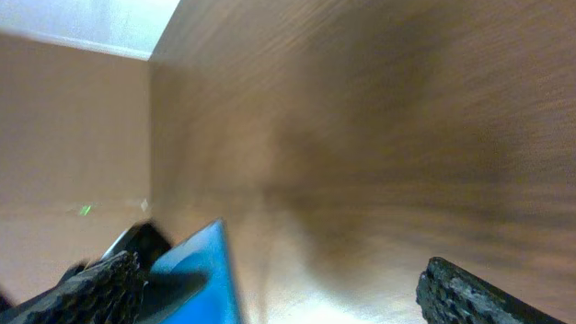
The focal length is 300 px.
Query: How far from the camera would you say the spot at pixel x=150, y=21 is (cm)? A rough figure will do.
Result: 70 cm
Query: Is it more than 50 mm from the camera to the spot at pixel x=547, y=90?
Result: Yes
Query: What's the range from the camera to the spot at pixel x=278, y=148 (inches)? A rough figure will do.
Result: 12 in
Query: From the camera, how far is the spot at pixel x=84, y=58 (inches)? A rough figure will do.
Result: 30 in
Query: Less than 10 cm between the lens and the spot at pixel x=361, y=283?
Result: No
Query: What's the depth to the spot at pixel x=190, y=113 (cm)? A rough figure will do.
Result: 55 cm
